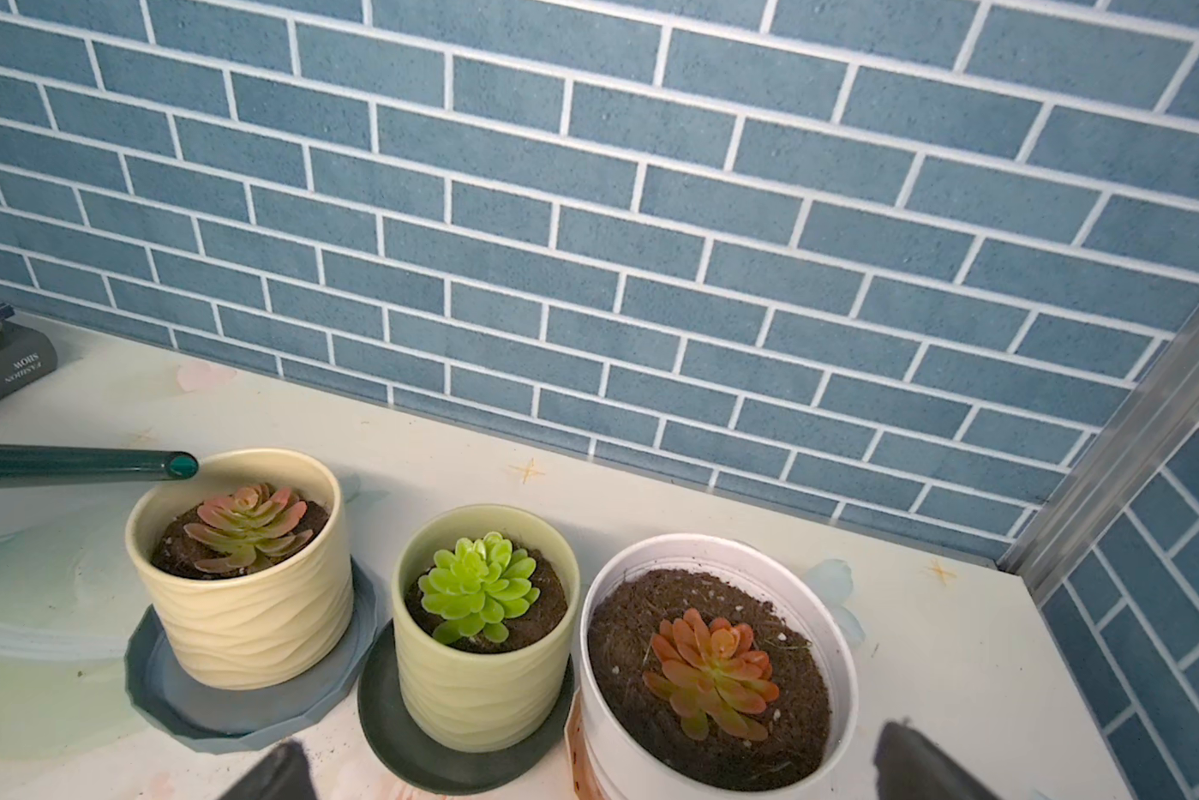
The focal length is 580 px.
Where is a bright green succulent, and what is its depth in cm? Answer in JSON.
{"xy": [479, 592], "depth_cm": 31.4}
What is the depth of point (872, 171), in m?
0.410
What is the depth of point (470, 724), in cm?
31.4
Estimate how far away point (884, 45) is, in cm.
37.1
